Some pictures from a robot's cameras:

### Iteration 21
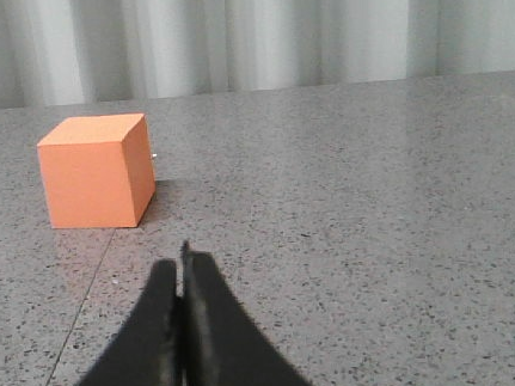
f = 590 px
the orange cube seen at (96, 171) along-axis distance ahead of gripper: 10 inches

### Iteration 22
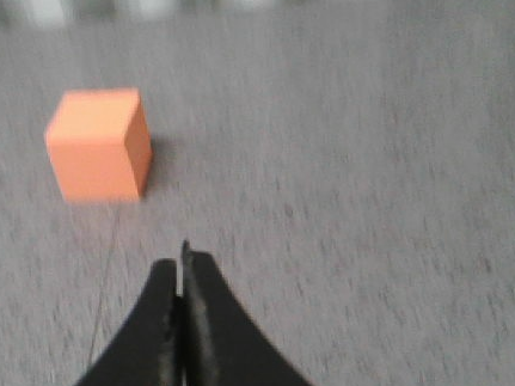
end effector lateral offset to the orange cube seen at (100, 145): left 2 inches
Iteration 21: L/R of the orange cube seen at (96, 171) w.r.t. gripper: left
